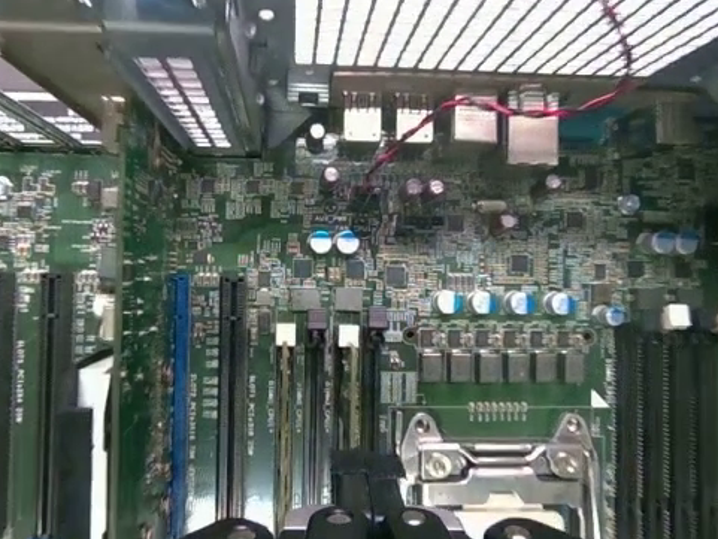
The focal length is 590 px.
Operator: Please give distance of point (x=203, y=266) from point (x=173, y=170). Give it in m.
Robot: The estimated distance from point (x=173, y=170) to point (x=203, y=266) is 0.038m.
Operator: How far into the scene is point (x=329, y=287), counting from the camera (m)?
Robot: From the viewpoint of this photo, point (x=329, y=287) is 0.213m away.
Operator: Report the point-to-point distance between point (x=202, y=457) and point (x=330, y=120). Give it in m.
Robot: Point (x=202, y=457) and point (x=330, y=120) are 0.127m apart.
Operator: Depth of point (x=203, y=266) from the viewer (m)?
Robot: Point (x=203, y=266) appears at a camera distance of 0.209m.
